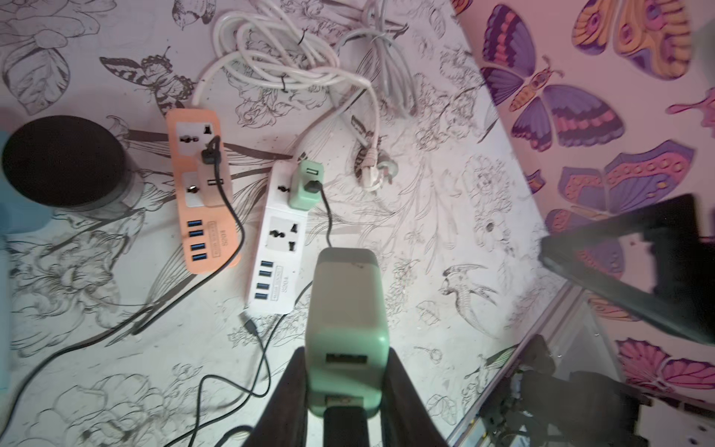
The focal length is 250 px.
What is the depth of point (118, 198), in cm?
21.5
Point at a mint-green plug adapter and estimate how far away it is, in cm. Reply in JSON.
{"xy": [304, 199], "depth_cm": 25.0}
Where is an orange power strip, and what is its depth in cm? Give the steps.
Pixel: (207, 224)
Opposite edges: (193, 109), (213, 270)
Span in the image = sqrt((213 - 193)^2 + (270 - 109)^2) = 162 px
Physical span: about 15.7 cm
Distance = focal length * physical span / span in the image = 250 * 15.7 / 162 = 24.2 cm
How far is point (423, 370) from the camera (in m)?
0.37
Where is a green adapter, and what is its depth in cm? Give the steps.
Pixel: (346, 329)
Opposite edges: (305, 331), (388, 333)
Span in the image = sqrt((388 - 305)^2 + (333 - 331)^2) = 83 px
Physical span: about 2.4 cm
Distance = focal length * physical span / span in the image = 250 * 2.4 / 83 = 7.2 cm
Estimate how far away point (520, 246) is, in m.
0.51
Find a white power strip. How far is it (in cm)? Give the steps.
Pixel: (272, 295)
Opposite edges: (258, 235), (304, 242)
Span in the image = sqrt((304 - 258)^2 + (242 - 235)^2) = 47 px
Physical span: about 5.0 cm
Distance = focal length * physical span / span in the image = 250 * 5.0 / 47 = 26.6 cm
